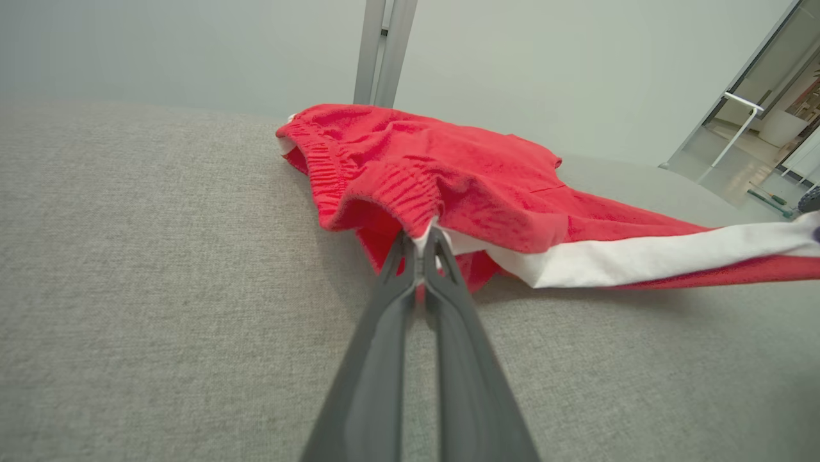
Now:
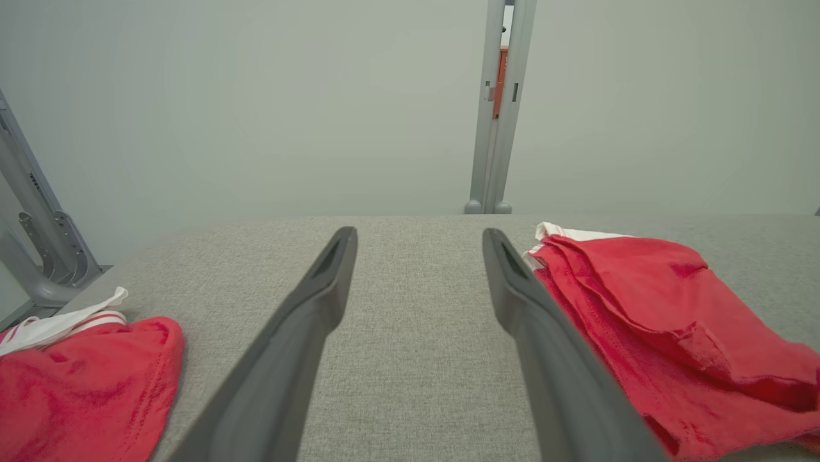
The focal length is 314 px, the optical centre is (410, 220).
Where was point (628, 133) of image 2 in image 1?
[519, 66]
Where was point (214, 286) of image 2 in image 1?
out of view
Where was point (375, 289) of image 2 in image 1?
[144, 205]
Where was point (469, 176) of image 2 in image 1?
[350, 87]
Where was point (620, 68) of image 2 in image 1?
out of view
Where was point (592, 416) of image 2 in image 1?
on the gripper
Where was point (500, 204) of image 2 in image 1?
hidden
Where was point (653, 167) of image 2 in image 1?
[535, 109]
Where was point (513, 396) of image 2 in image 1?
[334, 366]
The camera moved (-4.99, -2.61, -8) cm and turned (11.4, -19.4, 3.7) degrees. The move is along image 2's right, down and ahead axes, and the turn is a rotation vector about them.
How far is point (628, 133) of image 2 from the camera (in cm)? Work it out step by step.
In image 1: (519, 66)
Lens distortion: small
Without the rotation = (519, 66) rotated by (-11.4, 19.4, -3.7) degrees = (633, 106)
Parallax in y = 106 - 133 = -27 px
Pixels from centre = 106 - 220 = -114 px
Depth = (focal length * move down - pixels from centre * move ahead) / parallax = (314 * (-2.61) - (-114) * (-8)) / (-27) = (-819.54 - 912) / (-27) = -1731.54 / (-27) = 64.1 cm
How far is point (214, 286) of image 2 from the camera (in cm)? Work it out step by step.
In image 1: out of view, so can't triangulate
Depth by eye: about 29.4 cm
